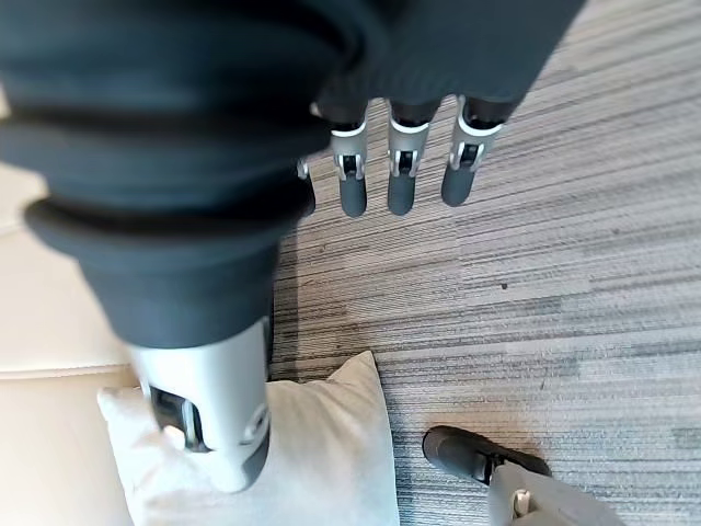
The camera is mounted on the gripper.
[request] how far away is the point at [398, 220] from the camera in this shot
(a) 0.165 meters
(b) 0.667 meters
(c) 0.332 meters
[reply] (b) 0.667 meters
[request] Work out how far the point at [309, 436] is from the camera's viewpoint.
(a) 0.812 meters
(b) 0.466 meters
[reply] (b) 0.466 meters
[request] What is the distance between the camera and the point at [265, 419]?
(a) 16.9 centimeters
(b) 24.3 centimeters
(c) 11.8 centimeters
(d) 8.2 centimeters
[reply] (d) 8.2 centimeters
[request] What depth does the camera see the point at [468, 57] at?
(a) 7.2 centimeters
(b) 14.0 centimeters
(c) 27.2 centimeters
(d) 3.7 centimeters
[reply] (a) 7.2 centimeters
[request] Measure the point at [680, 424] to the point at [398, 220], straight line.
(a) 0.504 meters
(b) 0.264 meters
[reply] (a) 0.504 meters
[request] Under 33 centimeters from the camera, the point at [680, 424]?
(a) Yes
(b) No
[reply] (b) No
